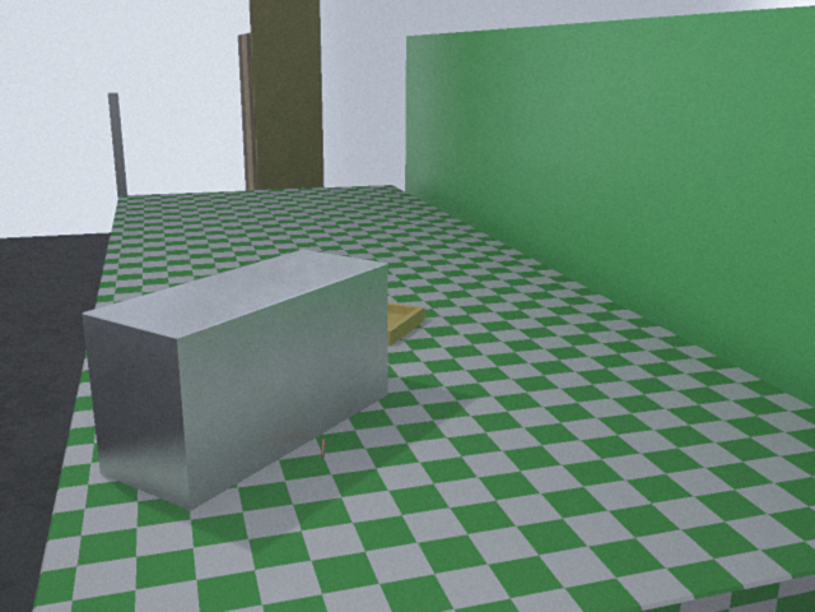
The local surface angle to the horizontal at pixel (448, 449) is 0°.
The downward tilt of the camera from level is 17°.
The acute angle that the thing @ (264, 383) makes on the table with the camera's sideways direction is 57°.
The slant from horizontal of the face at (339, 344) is 90°.
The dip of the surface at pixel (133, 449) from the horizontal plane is 90°.
